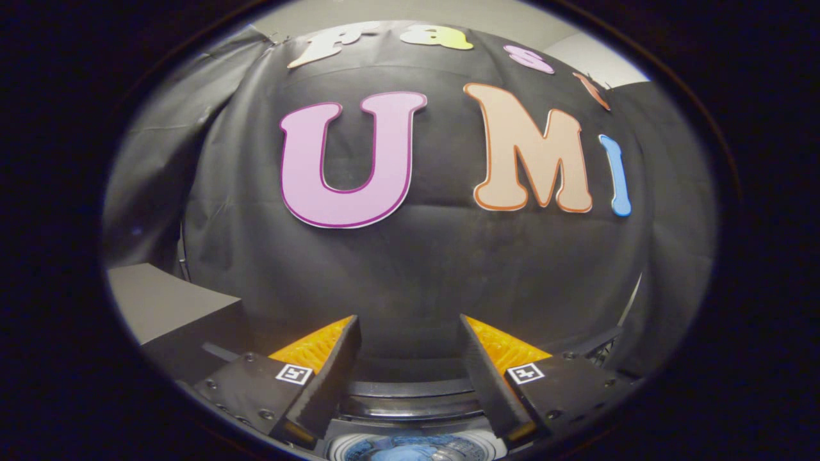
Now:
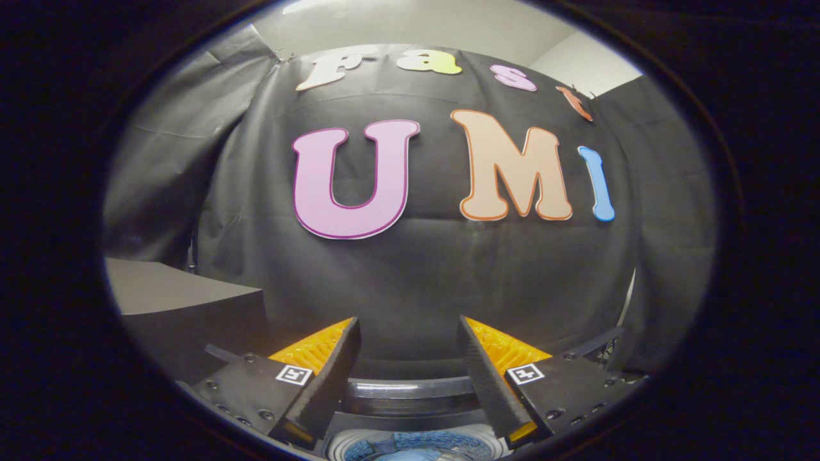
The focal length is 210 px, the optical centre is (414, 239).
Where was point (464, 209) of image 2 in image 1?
[478, 196]
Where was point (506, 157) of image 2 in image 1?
[527, 138]
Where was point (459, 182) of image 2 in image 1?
[473, 164]
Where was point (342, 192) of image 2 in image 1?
[334, 174]
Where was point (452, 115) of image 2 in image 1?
[465, 89]
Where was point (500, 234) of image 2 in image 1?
[516, 225]
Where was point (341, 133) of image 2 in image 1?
[334, 107]
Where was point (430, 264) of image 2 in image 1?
[435, 258]
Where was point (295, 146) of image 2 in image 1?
[282, 124]
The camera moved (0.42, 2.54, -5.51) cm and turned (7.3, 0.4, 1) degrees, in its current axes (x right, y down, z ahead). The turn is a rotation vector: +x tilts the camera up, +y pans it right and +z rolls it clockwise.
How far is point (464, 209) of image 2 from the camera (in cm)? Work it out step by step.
Same point in image 1: (478, 196)
Lens distortion: too large to triangulate
Estimated depth ~ 39.7 cm
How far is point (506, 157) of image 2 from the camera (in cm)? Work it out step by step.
Same point in image 1: (527, 138)
Lens distortion: too large to triangulate
Estimated depth ~ 39.7 cm
